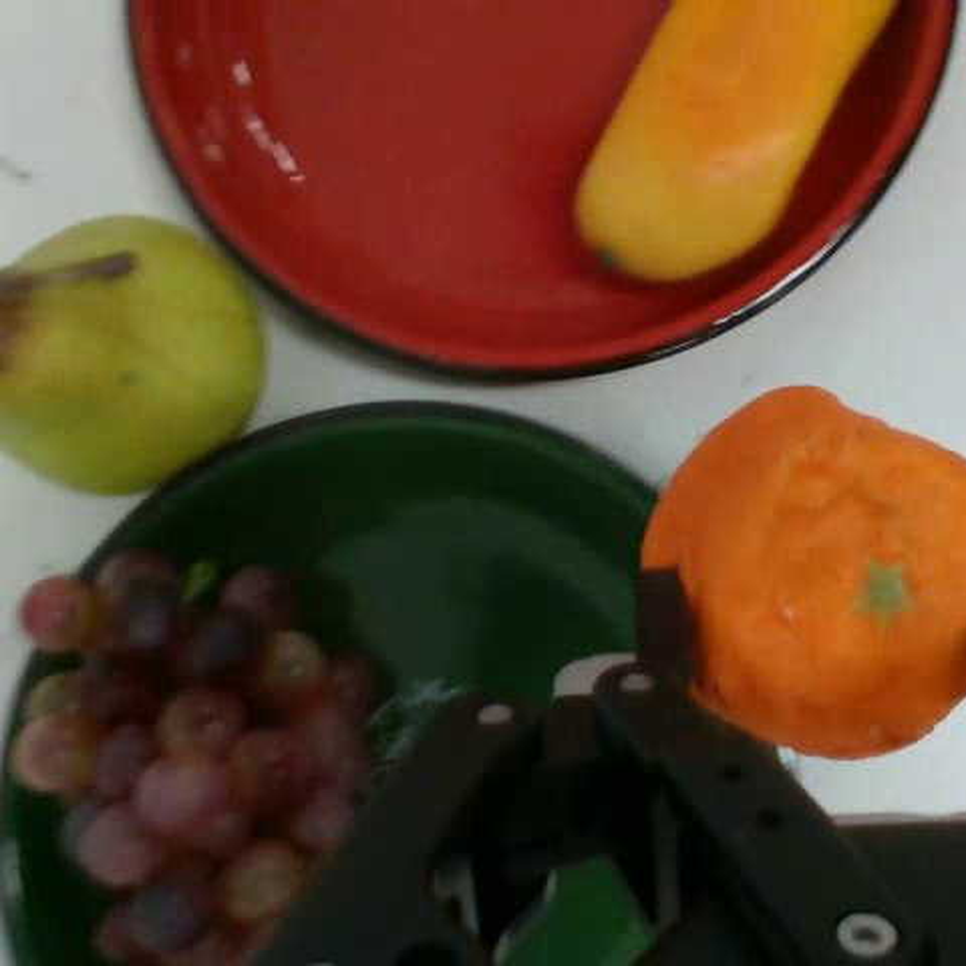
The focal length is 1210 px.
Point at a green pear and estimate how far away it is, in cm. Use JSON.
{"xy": [121, 353], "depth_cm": 32.2}
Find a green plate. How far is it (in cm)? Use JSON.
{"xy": [473, 524], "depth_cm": 35.4}
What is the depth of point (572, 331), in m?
0.344
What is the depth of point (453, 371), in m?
0.330
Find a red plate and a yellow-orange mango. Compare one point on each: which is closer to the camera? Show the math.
Red plate: at (385, 182), depth ≈ 36.4 cm
Yellow-orange mango: at (723, 121), depth ≈ 31.4 cm
Comparison: 31.4 < 36.4
Answer: yellow-orange mango
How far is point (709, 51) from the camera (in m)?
0.315
